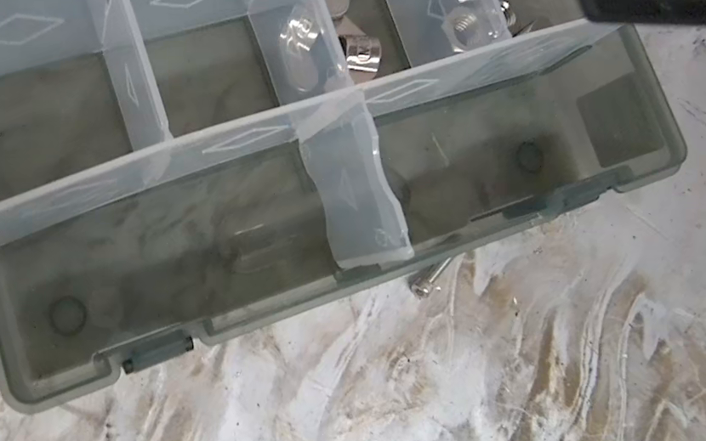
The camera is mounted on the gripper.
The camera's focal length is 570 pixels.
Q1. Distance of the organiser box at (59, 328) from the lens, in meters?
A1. Approximately 0.210 meters.

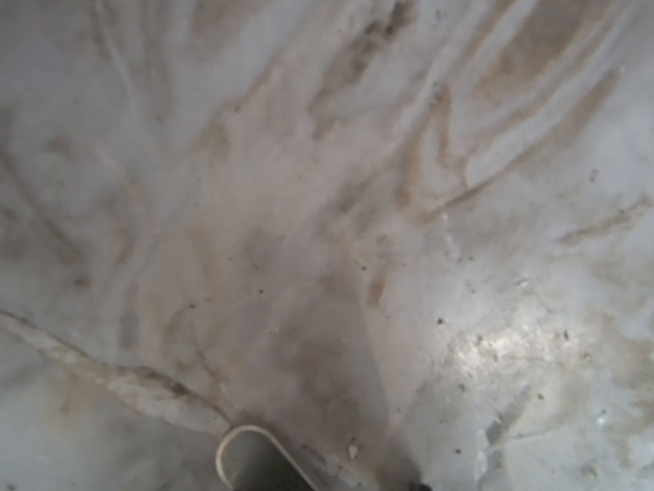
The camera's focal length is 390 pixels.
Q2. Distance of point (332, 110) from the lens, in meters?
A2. Approximately 0.075 meters.

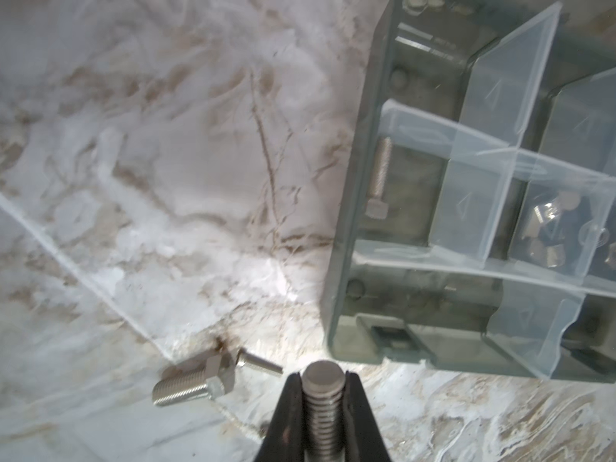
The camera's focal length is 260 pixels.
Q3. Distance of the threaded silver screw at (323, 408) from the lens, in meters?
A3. Approximately 0.077 meters.

